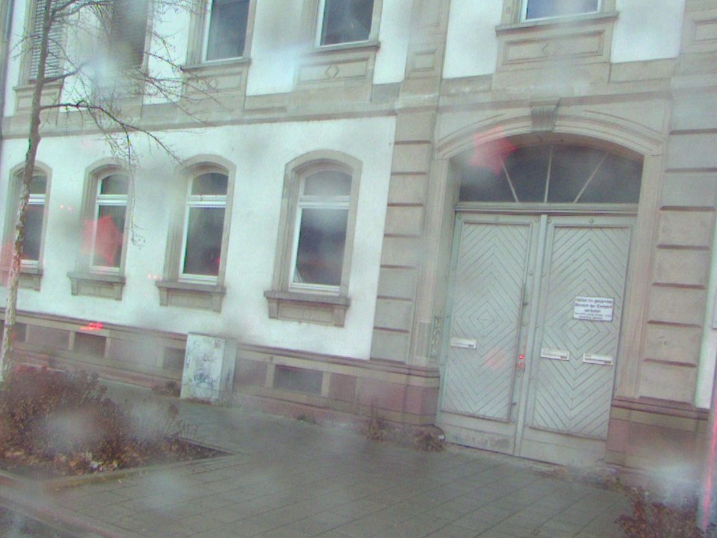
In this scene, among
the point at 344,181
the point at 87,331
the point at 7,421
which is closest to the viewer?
the point at 7,421

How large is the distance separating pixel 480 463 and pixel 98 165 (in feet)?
30.0

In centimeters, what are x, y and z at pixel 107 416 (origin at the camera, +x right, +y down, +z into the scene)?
(-284, 160, 795)

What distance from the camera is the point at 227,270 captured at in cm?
1177

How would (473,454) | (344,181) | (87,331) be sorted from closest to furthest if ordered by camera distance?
1. (473,454)
2. (344,181)
3. (87,331)

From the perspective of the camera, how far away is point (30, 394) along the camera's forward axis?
24.9ft

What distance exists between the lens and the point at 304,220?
1153 cm

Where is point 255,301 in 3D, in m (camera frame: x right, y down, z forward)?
(-1.66, 0.50, 11.44)

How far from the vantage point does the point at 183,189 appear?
41.3ft

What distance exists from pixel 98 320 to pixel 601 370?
8.95m

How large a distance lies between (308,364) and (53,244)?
6.59 metres

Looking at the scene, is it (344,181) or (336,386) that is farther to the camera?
(344,181)

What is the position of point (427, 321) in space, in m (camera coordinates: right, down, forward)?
(0.95, 0.71, 9.91)

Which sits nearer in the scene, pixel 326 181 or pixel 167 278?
pixel 326 181

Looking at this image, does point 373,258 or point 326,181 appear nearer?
point 373,258

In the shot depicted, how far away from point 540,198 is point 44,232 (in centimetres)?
980

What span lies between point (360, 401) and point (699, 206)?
16.1 ft

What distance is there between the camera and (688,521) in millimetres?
5192

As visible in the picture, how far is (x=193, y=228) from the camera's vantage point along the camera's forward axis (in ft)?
41.2

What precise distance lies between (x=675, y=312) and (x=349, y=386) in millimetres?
4412

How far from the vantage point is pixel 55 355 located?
45.0ft

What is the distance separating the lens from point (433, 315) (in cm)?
986

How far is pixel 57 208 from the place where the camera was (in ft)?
46.7
